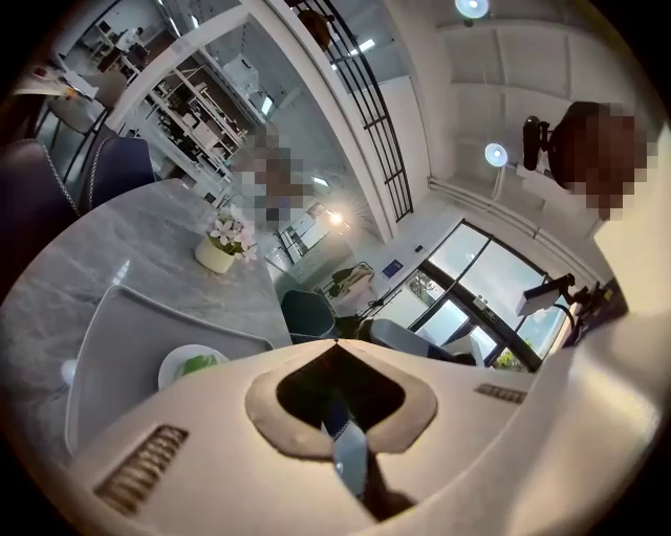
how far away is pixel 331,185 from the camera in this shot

Around 466.7 cm.

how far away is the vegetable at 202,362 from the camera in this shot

Around 17.7 cm.

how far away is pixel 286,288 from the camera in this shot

Around 364.3 cm.

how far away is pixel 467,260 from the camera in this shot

Around 324.9 cm.

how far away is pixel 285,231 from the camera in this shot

Around 630.7 cm.

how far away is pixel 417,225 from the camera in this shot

Around 408.8 cm.

